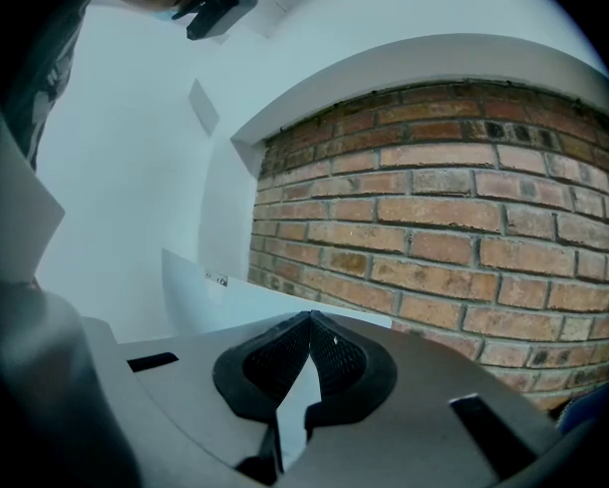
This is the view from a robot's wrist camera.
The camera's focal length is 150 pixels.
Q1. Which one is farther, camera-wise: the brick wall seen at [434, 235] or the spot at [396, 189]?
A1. The spot at [396, 189]

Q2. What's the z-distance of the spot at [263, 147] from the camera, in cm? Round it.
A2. 58cm

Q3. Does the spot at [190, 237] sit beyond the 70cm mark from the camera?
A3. Nope

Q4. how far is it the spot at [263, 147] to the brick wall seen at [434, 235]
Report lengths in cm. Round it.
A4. 68cm

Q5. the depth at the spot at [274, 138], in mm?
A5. 538mm

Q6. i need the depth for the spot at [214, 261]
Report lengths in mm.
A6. 515mm

